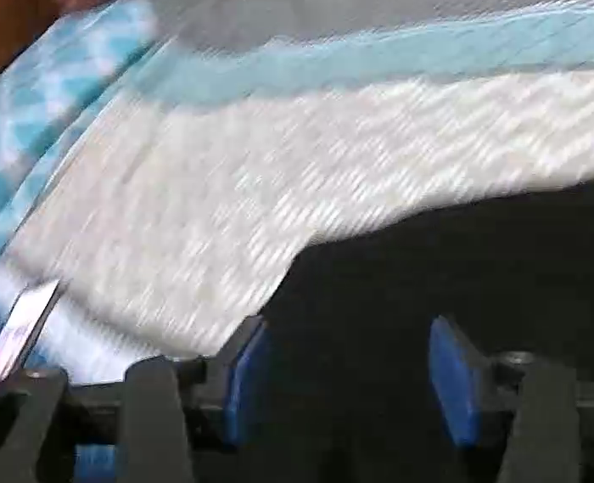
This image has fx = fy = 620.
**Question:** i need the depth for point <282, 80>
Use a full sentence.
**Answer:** The scene depth at point <282, 80> is 57.8 cm.

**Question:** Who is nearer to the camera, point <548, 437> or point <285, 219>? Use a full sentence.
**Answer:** The nearer to the camera, of point <548, 437> and point <285, 219>, is point <548, 437>.

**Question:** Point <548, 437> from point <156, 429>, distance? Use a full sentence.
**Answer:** The vector from point <548, 437> to point <156, 429> has a length of 4.8 cm.

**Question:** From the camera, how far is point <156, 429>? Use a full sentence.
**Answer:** Along the camera's viewing axis, point <156, 429> is 7.6 cm out.

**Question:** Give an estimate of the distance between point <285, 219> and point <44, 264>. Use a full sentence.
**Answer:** As the crow flies, point <285, 219> to point <44, 264> is 29.8 cm.

